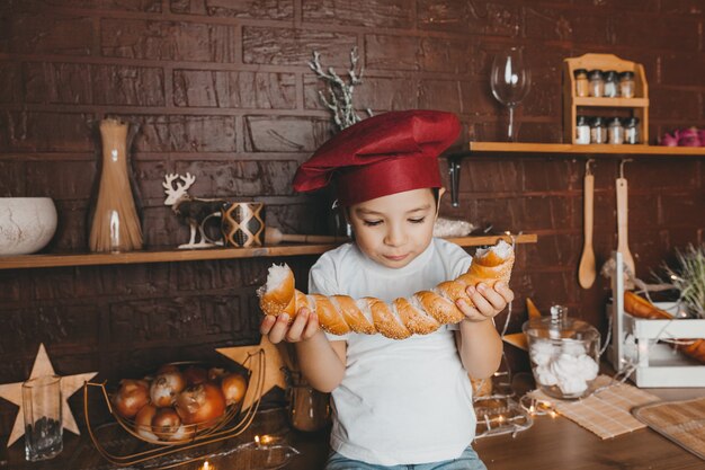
the checkered cloth near (604, 407) z-depth - 1.4 m
camera depth of the red chef hat near (381, 156) - 1.1 m
the wine glass near (510, 81) z-depth - 1.5 m
depth excess of the glass jar with lid near (563, 354) over the braided bread loaf near (383, 312) - 0.4 m
lens-to-wooden spoon near (587, 229) distance - 1.7 m
